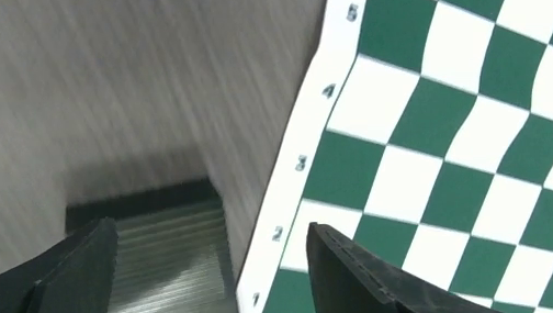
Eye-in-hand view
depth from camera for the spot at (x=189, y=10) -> ~19.8 cm
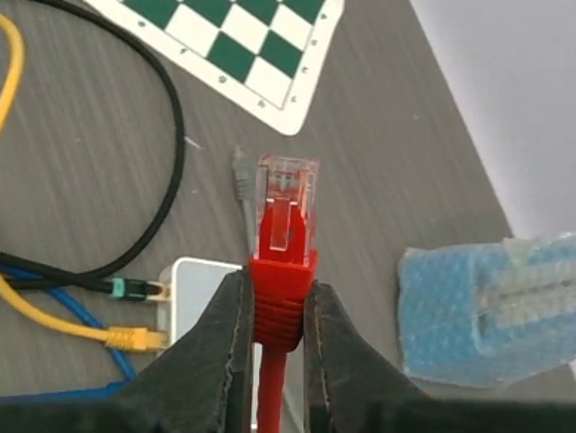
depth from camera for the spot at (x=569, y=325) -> ~42.1 cm
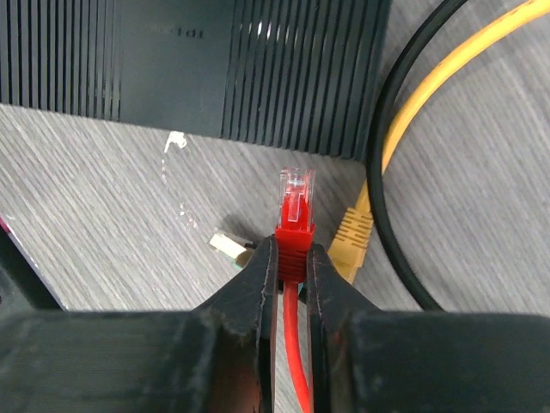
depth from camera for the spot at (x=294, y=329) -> ~13.8 cm
